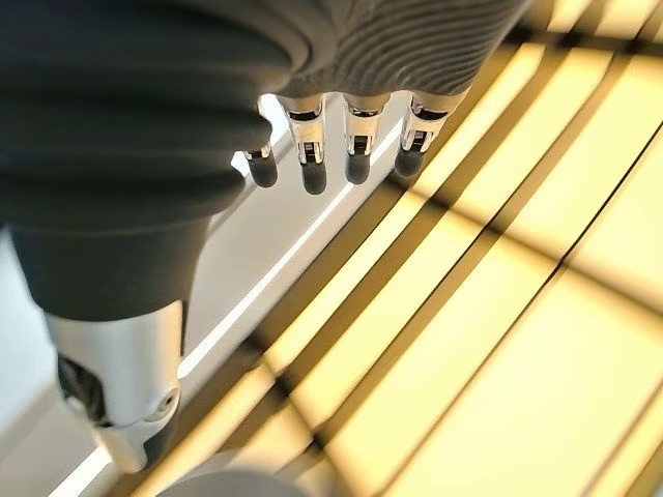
The depth of point x=361, y=142 is 158 mm.
The camera is separated from point x=430, y=87 by 84 mm.
Point x=104, y=311 appears at a camera distance of 63 mm.
Along the camera's viewing axis, point x=144, y=435 is 80 mm out.
A straight line from point x=146, y=249 to point x=335, y=41 would be 55 mm long.
The distance between the lens and point x=335, y=41 is 66 mm.
Point x=131, y=404 appears at a camera distance of 75 mm.
